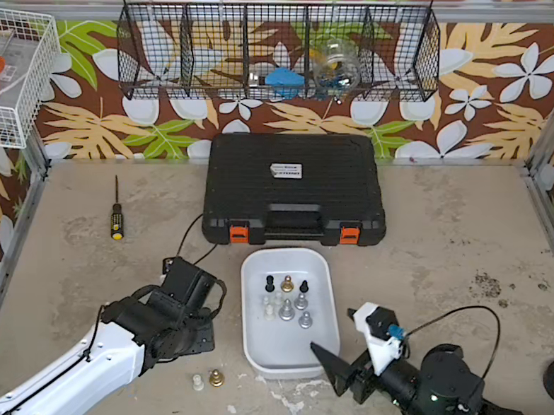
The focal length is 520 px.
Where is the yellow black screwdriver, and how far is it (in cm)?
(117, 213), 111.2 cm
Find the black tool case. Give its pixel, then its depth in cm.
(284, 186), 110.7 cm
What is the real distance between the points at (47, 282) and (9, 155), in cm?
31.2
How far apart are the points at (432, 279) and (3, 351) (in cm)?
82.3
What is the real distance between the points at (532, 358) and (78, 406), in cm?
79.3
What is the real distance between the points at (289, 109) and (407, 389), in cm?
67.9
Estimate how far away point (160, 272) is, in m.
1.043
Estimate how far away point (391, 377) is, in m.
0.684
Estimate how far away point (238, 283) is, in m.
0.950
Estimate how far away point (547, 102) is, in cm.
113.7
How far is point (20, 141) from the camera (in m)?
0.822
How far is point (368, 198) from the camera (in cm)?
107.8
